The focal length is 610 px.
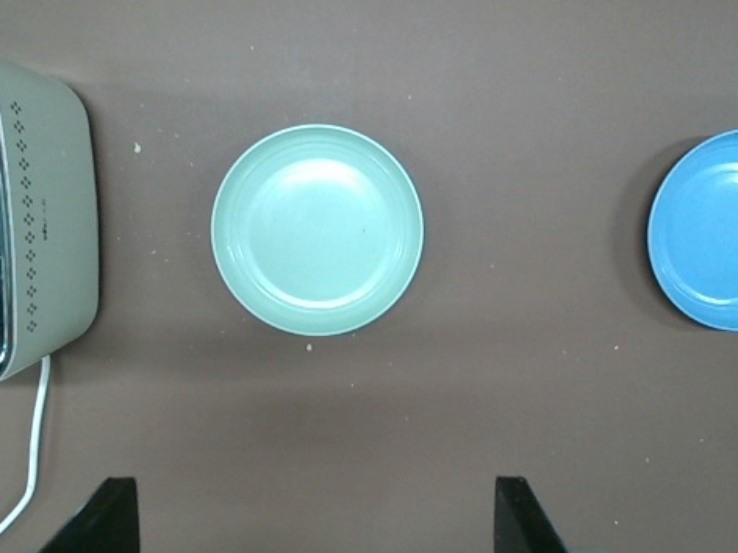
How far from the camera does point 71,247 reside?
50.4cm

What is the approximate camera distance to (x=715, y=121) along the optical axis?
1.970 ft

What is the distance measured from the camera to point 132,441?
0.610 m

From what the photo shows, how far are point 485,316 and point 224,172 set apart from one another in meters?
0.294

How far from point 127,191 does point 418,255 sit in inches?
11.24

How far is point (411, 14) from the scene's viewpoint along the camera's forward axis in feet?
1.861

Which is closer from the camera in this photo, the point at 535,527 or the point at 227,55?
the point at 535,527

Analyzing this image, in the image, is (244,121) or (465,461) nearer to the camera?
(244,121)

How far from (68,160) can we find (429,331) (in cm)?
36.7

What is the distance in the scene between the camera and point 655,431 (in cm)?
64.4

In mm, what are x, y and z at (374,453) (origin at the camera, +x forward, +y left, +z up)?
(628, -5, -182)

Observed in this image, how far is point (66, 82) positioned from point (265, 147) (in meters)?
0.198

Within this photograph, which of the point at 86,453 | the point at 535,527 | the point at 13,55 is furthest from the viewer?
the point at 86,453

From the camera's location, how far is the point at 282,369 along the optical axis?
0.609 meters

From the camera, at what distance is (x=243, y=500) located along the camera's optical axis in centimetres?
62.7

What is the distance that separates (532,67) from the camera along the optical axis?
1.909 ft

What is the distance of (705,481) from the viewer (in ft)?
2.150

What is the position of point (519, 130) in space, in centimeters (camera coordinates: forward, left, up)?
(59.0, -14.7, 14.3)

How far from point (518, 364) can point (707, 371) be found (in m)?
0.201

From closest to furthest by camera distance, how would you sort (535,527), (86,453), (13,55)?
(535,527), (13,55), (86,453)

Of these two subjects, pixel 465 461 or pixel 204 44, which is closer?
pixel 204 44

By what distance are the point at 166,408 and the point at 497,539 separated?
521 mm

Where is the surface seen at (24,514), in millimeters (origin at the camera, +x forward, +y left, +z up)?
(613, 353, -244)
